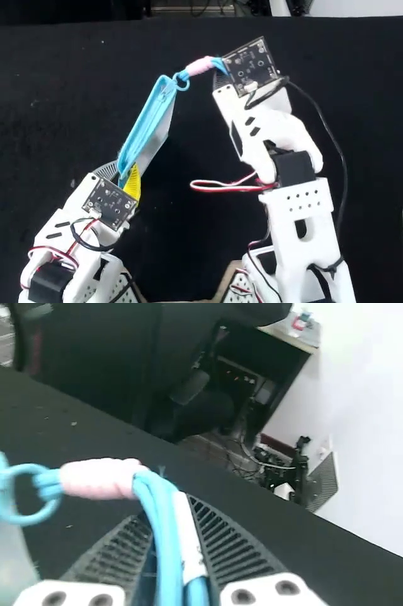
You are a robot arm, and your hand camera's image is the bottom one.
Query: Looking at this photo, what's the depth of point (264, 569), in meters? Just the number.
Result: 0.086
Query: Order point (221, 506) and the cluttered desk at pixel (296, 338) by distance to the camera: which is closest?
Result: point (221, 506)
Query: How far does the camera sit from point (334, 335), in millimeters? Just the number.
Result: 1298
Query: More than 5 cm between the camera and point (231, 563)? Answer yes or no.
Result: Yes.
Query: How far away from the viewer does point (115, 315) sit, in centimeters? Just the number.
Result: 57.4
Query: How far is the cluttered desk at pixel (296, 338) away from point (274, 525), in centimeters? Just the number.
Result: 101.8
